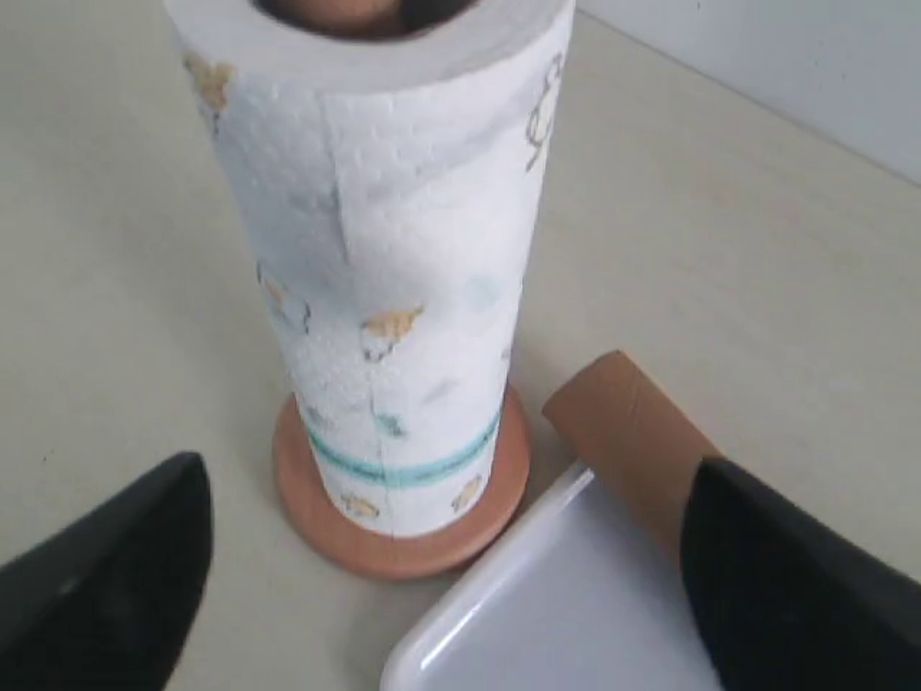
### Which edge should a side-to-side scan start from, right or left, if the brown cardboard tube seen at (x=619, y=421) is meant to come ahead of the paper towel roll? Format: JSON
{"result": "right"}

### Suppose a laser rangefinder on the camera measures both. Which reflection returns later, the brown cardboard tube or the paper towel roll? Format: JSON
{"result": "the brown cardboard tube"}

### Moving from the brown cardboard tube to the paper towel roll, does the horizontal pixel coordinate increase? Format: JSON
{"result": "no"}

### To focus on the paper towel roll instead of the brown cardboard tube, should a photographer set the lens farther or nearer? Format: JSON
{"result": "nearer"}

### If this image were a map with north pointing down, which of the paper towel roll or the brown cardboard tube would lie further north? Format: JSON
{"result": "the brown cardboard tube"}

### Plotting raw top-origin pixel (x, y) centers on a standard y-up chart, which point sits nearer the chart's top, the brown cardboard tube or the paper towel roll? Format: JSON
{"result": "the brown cardboard tube"}

